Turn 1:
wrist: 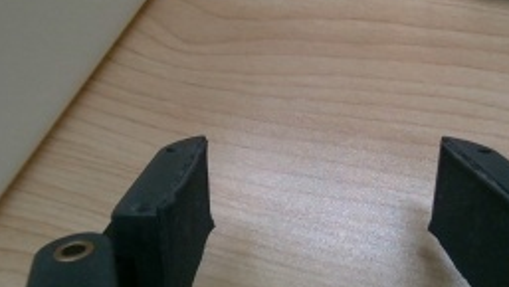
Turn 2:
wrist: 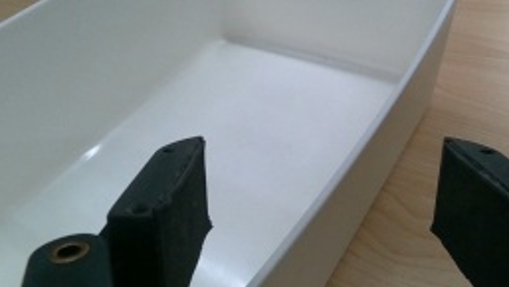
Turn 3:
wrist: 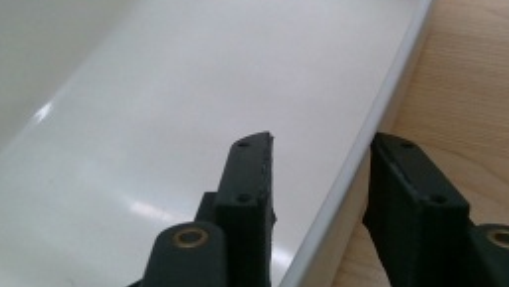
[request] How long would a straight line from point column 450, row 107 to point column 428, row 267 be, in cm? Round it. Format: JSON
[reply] {"result_cm": 14}
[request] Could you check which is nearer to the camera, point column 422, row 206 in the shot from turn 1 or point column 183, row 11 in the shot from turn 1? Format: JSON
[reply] {"result": "point column 422, row 206 in the shot from turn 1"}
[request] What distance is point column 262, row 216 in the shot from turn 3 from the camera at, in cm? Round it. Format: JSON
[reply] {"result_cm": 8}
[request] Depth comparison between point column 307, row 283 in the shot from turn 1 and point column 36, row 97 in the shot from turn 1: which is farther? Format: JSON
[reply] {"result": "point column 36, row 97 in the shot from turn 1"}
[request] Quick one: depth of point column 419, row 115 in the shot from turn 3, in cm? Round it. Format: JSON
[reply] {"result_cm": 20}
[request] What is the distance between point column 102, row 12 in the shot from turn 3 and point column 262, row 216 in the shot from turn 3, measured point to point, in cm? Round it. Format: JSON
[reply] {"result_cm": 23}
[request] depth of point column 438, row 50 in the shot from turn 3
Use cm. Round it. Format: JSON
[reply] {"result_cm": 22}
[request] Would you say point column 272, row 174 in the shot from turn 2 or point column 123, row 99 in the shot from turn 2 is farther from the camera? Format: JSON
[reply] {"result": "point column 123, row 99 in the shot from turn 2"}
